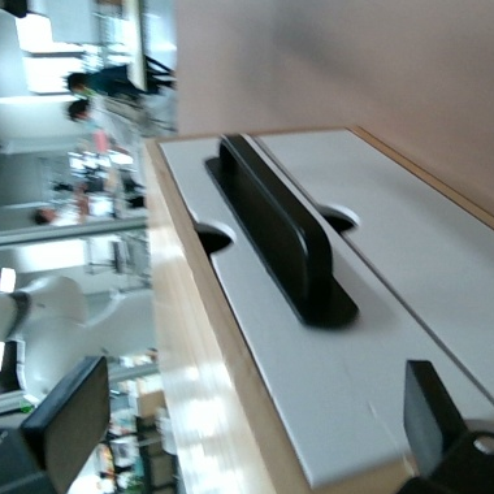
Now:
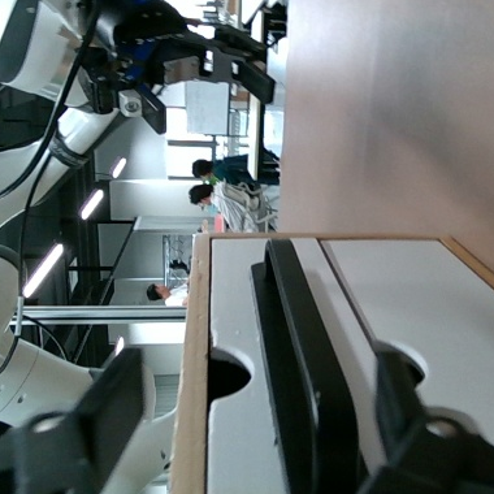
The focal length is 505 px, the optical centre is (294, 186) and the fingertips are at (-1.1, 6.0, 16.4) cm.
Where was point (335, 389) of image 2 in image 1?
[313, 228]
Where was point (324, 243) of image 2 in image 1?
[256, 138]
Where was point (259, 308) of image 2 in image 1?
[224, 191]
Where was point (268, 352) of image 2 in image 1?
[243, 220]
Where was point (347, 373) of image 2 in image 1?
[316, 219]
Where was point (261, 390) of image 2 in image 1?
[246, 246]
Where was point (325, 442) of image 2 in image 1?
[312, 262]
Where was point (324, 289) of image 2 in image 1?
[272, 171]
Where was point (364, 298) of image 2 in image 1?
[300, 176]
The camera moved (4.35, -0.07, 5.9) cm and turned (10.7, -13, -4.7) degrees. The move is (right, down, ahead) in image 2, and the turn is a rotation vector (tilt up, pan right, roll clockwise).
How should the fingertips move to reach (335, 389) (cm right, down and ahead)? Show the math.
In image 1: (313, 228)
Lens distortion: small
With the camera's turn undone = (313, 228) rotated by (-10.7, 13, 4.7) degrees = (426, 336)
Parallax in x = 426 - 335 = 91 px
Pixels from centre = 426 - 294 = 132 px
Depth = (focal length × move right - pixels from centre × move ahead) / parallax = (505 × 4.35 - 132 × 5.9) / 91 = (2196.75 - 778.8) / 91 = 1417.95 / 91 = 15.6 cm
Right of the camera = (x - centre x) × depth / focal length = (335 - 294) × 15.6 / 505 = 1.3 cm
Down from the camera = (y - centre y) × depth / focal length = (389 - 186) × 15.6 / 505 = 6.3 cm
From the fingertips = (right, down, depth) - fingertips = (1.3, 6.3, 15.6) - (-1.1, 6.0, 16.4) = (2.4, 0.3, -0.8) cm
Between the fingers? maybe
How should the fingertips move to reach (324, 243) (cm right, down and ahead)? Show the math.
In image 1: (256, 138)
Lens distortion: small
With the camera's turn undone = (256, 138) rotated by (-10.7, 13, 4.7) degrees = (372, 235)
Parallax in x = 372 - 324 = 48 px
Pixels from centre = 372 - 294 = 78 px
Depth = (focal length × move right - pixels from centre × move ahead) / parallax = (505 × 4.35 - 78 × 5.9) / 48 = (2196.75 - 460.2) / 48 = 1736.55 / 48 = 36.2 cm
Right of the camera = (x - centre x) × depth / focal length = (324 - 294) × 36.2 / 505 = 2.2 cm
Down from the camera = (y - centre y) × depth / focal length = (243 - 186) × 36.2 / 505 = 4.1 cm
From the fingertips = (right, down, depth) - fingertips = (2.2, 4.1, 36.2) - (-1.1, 6.0, 16.4) = (3.3, -1.9, 19.8) cm
Between the fingers? no
